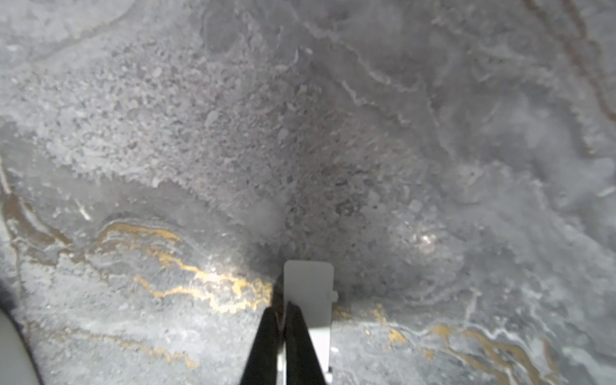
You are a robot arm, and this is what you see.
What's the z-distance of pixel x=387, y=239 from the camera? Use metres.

About 0.094 m from the camera.

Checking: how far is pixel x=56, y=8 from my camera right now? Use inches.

About 2.8 in from the camera.

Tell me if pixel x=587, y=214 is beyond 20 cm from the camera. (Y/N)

N

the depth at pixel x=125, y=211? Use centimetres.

I'd estimate 9.1 cm.

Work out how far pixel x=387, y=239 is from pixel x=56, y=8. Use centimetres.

Straight line: 12.3 cm.

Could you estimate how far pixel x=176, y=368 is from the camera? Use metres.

Around 0.112 m.

